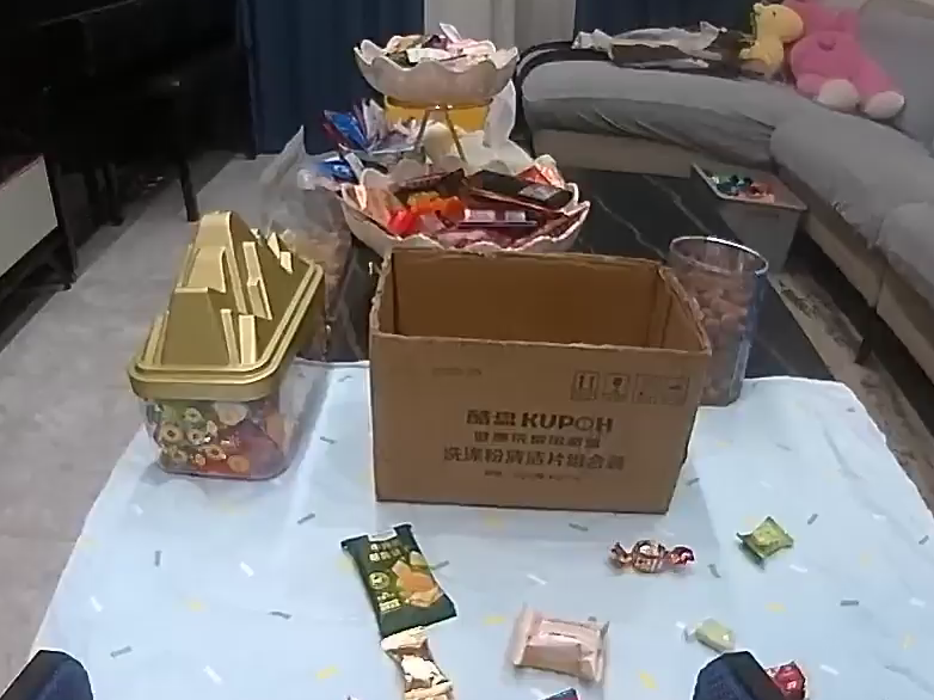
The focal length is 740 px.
Along the viewing direction, how far away is the cardboard box in cm?
Answer: 48.2
Could you tell me the width of the cardboard box in cm?
Answer: 22.8
What's the depth of the gold wrapper at (424,680) in this frame in cm?
Answer: 43.2
How long would a straight line from the gold wrapper at (424,680) to the cardboard box at (536,384) be in cm?
Answer: 20.5
